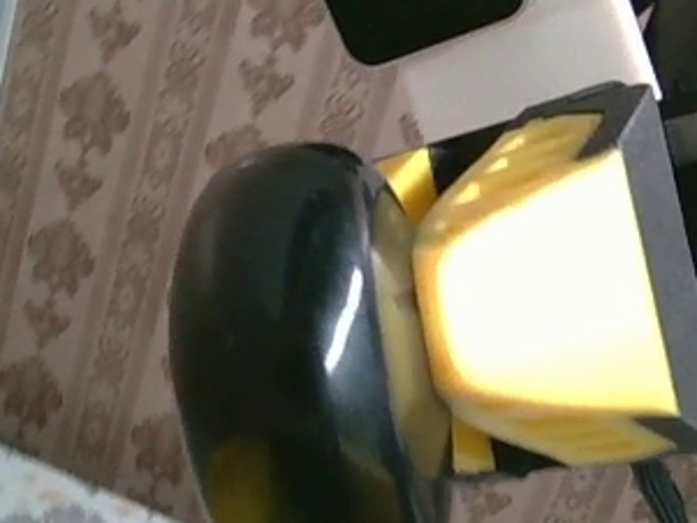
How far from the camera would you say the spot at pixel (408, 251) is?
Approximately 100 millimetres
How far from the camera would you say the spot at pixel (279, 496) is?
Approximately 80 millimetres
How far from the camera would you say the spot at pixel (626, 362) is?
Approximately 110 millimetres
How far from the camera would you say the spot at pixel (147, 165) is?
Approximately 788 millimetres
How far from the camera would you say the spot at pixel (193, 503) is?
Approximately 834 millimetres
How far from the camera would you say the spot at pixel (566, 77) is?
Approximately 181 millimetres
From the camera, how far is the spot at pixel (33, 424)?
Approximately 867 millimetres
